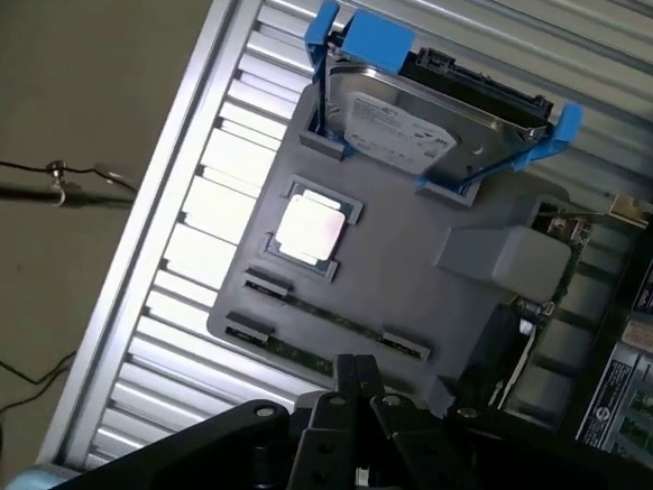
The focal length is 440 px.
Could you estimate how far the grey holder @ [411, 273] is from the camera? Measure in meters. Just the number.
0.334
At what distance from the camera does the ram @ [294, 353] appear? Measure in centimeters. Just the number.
33.5
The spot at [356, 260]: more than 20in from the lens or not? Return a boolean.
false
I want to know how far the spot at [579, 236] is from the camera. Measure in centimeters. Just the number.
25.8
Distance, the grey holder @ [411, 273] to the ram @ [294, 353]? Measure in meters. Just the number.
0.107
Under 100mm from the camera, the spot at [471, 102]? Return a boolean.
false
